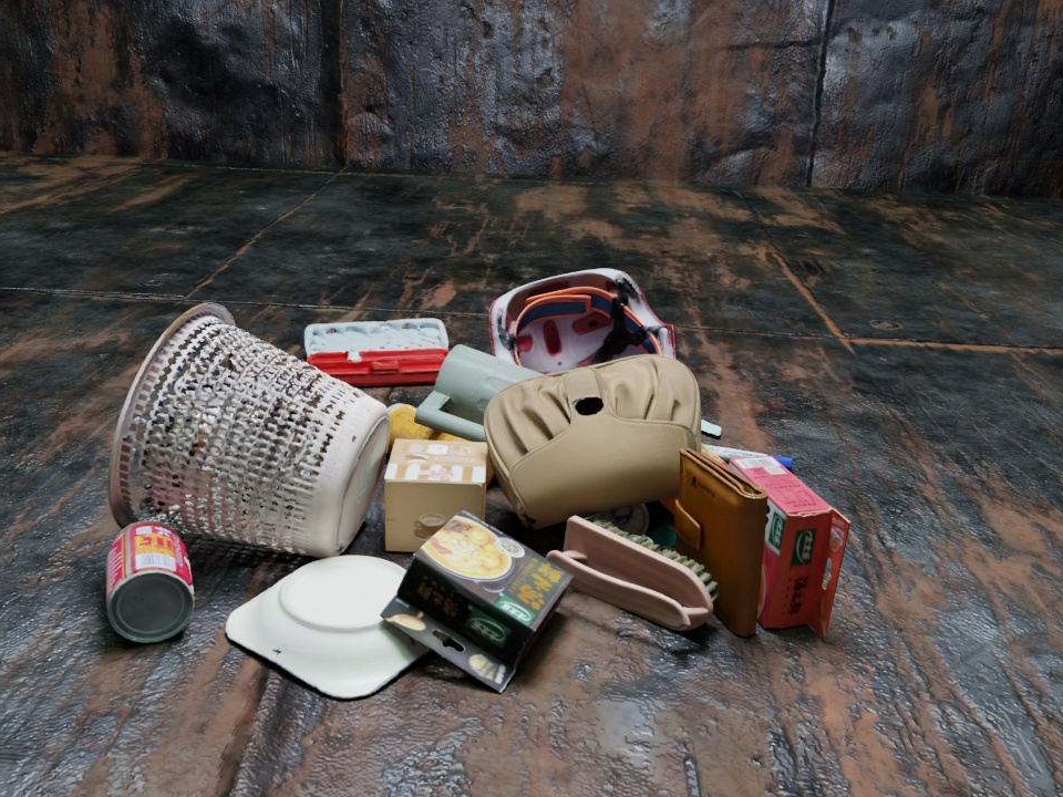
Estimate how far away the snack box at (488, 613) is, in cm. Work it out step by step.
Opposite edges: (413, 554), (539, 631)
Actual span ≈ 11.8 cm
Span in pixels = sqrt((539 - 413)^2 + (631 - 554)^2) = 148 px
Focal length ≈ 1020 px
Distance from the camera = focal length * actual span / span in pixels = 1020 * 11.8 / 148 = 81.3 cm
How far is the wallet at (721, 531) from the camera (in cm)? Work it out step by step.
Opposite edges: (684, 448), (752, 635)
Actual span ≈ 16.9 cm
Span in pixels = sqrt((752 - 684)^2 + (635 - 448)^2) = 199 px
Distance from the camera = focal length * actual span / span in pixels = 1020 * 16.9 / 199 = 86.6 cm
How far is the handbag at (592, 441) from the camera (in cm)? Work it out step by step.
Opposite edges: (492, 463), (700, 414)
Actual span ≈ 19.9 cm
Span in pixels = sqrt((700 - 492)^2 + (463 - 414)^2) = 214 px
Distance from the camera = focal length * actual span / span in pixels = 1020 * 19.9 / 214 = 94.9 cm
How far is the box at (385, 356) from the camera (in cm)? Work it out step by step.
Opposite edges: (306, 355), (448, 350)
Actual span ≈ 19.6 cm
Span in pixels = sqrt((448 - 306)^2 + (355 - 350)^2) = 142 px
Distance from the camera = focal length * actual span / span in pixels = 1020 * 19.6 / 142 = 140.8 cm
